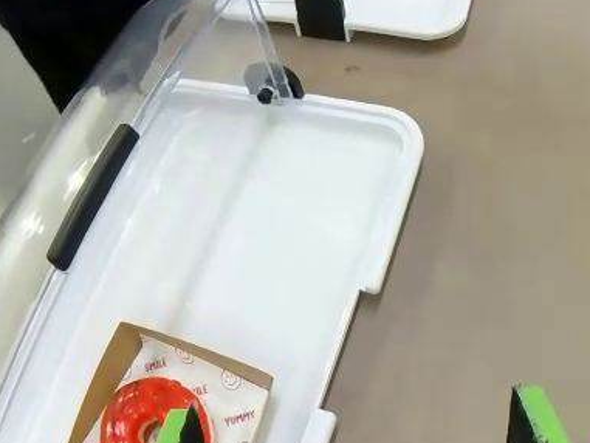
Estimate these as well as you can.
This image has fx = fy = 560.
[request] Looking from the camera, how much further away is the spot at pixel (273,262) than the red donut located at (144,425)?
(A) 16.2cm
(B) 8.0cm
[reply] B
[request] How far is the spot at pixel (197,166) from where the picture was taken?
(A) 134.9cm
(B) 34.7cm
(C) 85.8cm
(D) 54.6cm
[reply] D
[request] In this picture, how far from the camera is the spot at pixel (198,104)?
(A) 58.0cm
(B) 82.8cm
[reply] A
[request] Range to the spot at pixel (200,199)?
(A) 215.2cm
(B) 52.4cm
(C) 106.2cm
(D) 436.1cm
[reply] B
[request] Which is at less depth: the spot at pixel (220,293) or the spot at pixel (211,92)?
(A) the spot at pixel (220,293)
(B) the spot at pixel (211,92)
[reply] A
